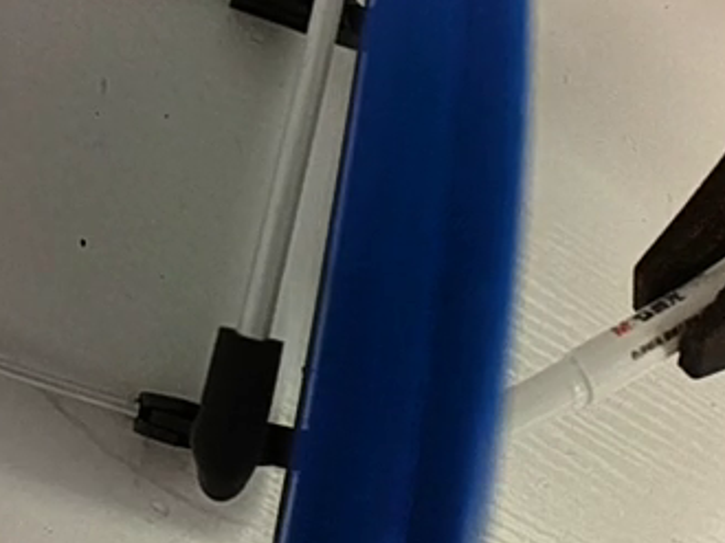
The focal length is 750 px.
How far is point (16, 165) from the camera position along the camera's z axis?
0.227m

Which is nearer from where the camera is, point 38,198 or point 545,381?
point 545,381

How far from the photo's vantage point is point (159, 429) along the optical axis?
223 millimetres

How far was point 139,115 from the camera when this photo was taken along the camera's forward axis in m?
0.246

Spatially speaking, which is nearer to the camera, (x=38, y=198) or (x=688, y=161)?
(x=38, y=198)

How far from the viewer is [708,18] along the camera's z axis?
37.2 cm

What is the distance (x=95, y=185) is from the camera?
0.773 feet

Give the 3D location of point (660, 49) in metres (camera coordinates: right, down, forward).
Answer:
(0.153, -0.109, 0.349)

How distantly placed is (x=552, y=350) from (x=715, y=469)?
10.5 cm

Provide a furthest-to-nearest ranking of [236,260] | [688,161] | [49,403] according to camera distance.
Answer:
[688,161], [236,260], [49,403]

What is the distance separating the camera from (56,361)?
0.219 metres

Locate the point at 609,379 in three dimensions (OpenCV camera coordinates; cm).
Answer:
(4.2, 1.8, 12.2)

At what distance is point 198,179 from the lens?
0.249 metres

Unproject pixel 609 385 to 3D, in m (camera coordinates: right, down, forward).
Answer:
(0.042, 0.020, 0.123)

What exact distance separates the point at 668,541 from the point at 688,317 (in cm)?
21.1

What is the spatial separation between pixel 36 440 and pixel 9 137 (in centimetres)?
10.1

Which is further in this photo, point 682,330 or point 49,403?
point 49,403

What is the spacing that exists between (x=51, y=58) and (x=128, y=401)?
0.122m

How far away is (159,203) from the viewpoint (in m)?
0.242

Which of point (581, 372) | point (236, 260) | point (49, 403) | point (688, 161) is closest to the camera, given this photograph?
point (581, 372)

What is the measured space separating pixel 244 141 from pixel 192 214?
33mm

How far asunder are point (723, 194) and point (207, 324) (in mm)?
166

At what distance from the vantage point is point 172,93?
0.252m
